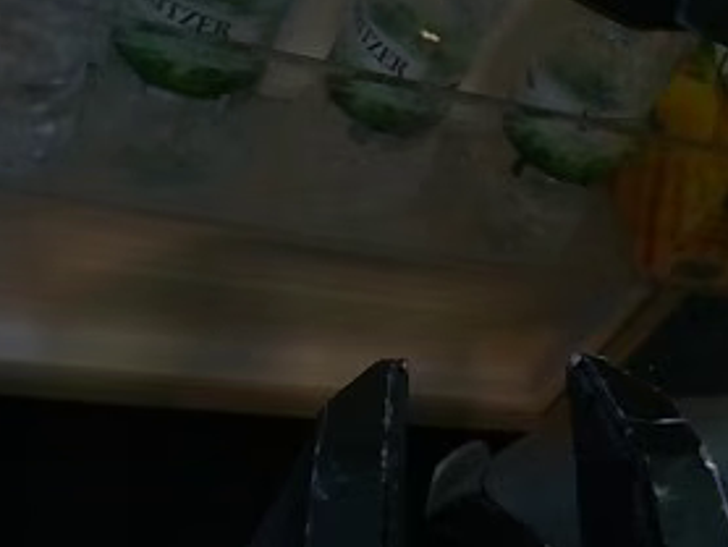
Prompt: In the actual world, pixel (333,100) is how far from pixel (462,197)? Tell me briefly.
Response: It comes to 3.4 inches.

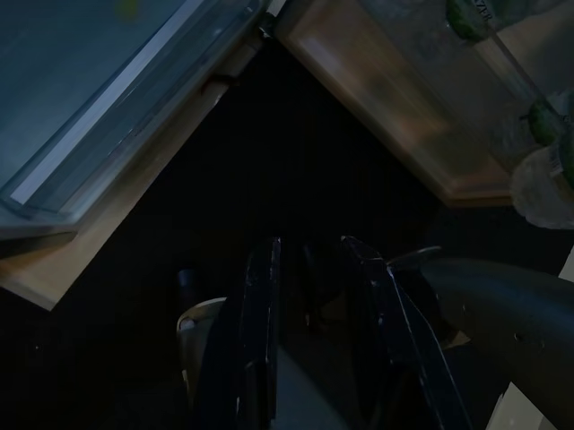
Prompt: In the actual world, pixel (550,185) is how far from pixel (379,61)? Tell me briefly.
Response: It comes to 15.0 inches.

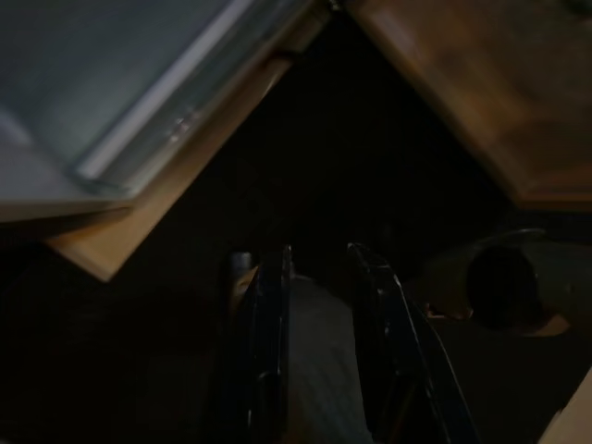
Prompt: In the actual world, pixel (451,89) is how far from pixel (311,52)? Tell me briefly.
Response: It comes to 9.5 inches.

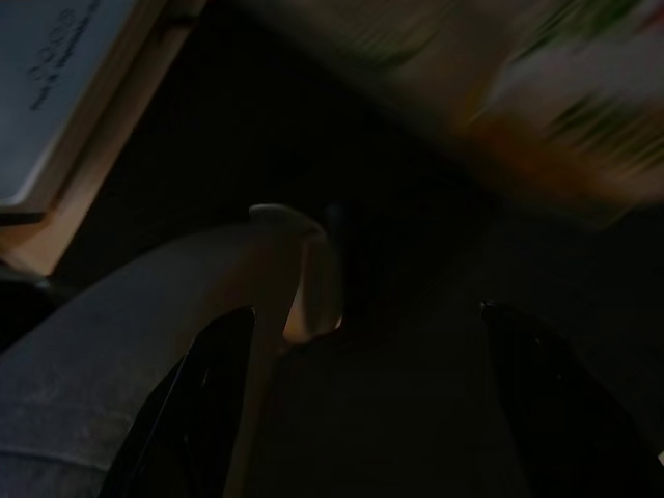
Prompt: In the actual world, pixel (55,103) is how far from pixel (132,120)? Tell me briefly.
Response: It comes to 4.4 inches.

